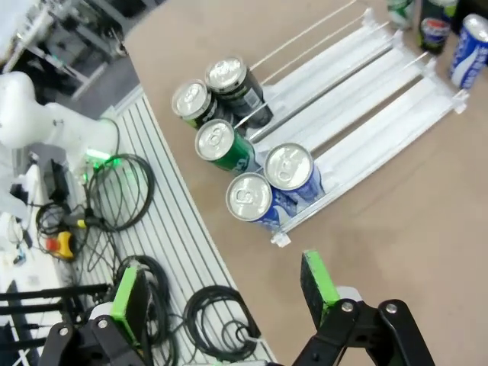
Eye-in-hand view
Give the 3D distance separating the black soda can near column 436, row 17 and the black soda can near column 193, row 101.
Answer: 385 mm
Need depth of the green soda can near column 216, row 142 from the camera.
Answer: 317 mm
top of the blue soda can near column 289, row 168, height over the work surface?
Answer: 143 mm
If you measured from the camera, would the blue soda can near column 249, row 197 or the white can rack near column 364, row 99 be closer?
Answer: the blue soda can
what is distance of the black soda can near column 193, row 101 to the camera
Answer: 336 mm
